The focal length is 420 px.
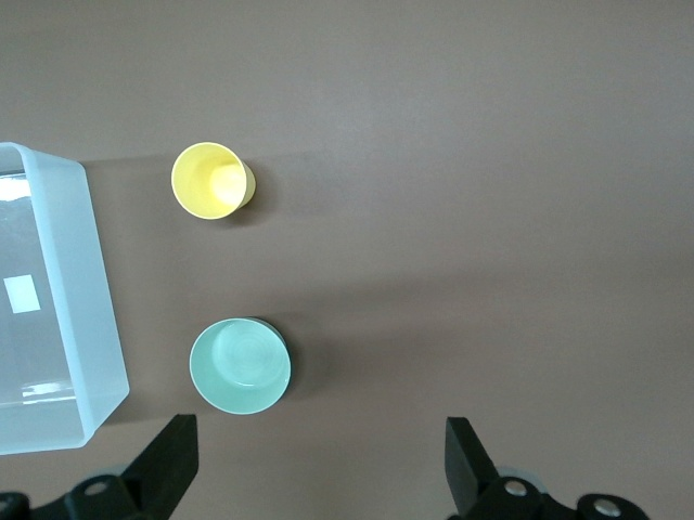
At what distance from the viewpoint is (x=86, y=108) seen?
0.492m

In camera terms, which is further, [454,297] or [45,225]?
[454,297]

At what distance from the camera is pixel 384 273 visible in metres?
0.516

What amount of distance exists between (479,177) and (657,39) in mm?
245

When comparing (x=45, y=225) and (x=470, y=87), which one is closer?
(x=45, y=225)

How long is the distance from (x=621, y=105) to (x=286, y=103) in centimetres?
38.8

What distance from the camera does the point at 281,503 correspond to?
0.567 meters

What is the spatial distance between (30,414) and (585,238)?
2.391ft

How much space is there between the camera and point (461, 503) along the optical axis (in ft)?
0.412

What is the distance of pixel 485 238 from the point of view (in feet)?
1.665

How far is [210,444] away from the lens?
556 mm

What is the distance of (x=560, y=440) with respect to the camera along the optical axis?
54.6 centimetres

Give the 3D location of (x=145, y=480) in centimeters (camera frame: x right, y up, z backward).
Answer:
(-5.6, -5.9, -11.4)

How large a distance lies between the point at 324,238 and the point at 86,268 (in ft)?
0.908

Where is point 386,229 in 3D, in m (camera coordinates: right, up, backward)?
(0.044, 0.043, -0.508)

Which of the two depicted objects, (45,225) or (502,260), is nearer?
(45,225)

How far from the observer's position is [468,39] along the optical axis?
18.62 inches

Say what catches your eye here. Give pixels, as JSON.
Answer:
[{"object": "empty clear plastic bin", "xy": [92, 315]}]
